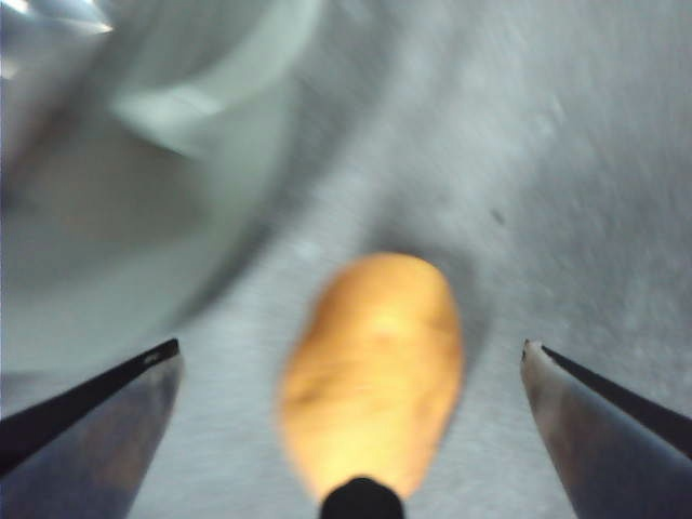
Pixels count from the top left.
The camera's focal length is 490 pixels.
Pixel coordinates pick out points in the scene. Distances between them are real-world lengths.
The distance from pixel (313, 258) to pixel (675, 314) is 0.157 meters.
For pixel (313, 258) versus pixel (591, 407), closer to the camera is pixel (591, 407).
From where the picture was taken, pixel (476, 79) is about 0.237 meters away.
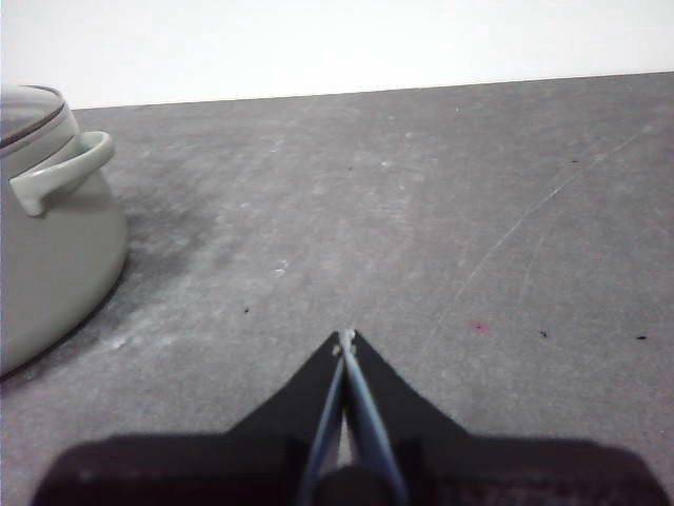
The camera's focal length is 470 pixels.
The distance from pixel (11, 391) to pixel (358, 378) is 0.297 meters.
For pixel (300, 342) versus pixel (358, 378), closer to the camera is pixel (358, 378).
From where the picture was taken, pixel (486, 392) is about 0.256 meters away.
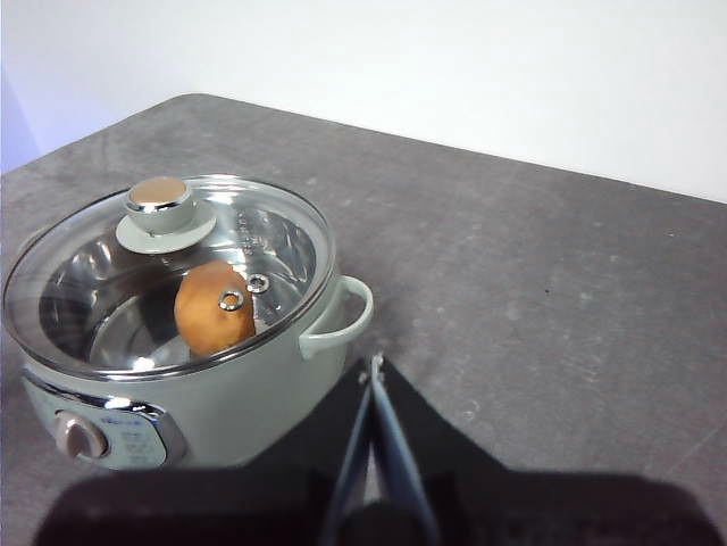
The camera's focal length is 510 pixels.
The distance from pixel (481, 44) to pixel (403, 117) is 0.175 meters.
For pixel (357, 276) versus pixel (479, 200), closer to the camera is pixel (357, 276).
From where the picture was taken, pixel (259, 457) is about 0.082 meters away.
